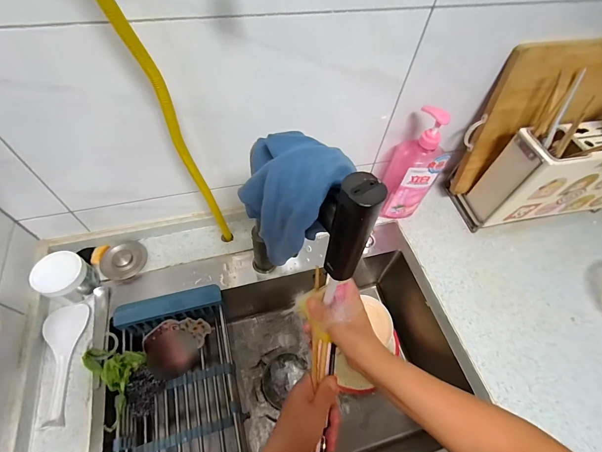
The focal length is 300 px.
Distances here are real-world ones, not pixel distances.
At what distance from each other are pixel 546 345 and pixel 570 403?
96 mm

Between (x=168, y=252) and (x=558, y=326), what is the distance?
810mm

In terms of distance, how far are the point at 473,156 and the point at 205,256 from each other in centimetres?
61.0

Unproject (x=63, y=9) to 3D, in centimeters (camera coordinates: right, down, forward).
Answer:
(-30.7, -27.9, 39.2)

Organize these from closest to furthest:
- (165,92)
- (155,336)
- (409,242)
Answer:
1. (165,92)
2. (155,336)
3. (409,242)

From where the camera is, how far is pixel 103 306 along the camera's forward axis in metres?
0.558

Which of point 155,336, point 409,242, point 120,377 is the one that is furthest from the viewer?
point 409,242

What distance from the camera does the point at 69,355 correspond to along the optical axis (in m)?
0.515

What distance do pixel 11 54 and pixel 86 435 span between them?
0.541m

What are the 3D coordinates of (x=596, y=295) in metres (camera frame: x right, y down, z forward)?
(0.636, 0.151, 0.654)

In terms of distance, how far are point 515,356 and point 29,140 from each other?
0.884 m

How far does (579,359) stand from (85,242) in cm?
99.5

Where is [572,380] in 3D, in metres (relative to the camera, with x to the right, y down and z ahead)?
(0.497, 0.282, 0.557)

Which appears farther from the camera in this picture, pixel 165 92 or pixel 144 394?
pixel 144 394

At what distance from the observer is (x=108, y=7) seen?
0.283m

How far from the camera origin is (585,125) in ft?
1.943

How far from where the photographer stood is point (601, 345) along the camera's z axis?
23.54 inches

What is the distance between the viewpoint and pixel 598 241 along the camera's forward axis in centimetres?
73.6

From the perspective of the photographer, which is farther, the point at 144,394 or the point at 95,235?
the point at 95,235

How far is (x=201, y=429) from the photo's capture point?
1.783 ft

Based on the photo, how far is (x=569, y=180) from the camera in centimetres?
58.6

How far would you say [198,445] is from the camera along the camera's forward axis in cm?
52.7

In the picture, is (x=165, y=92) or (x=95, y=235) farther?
(x=95, y=235)
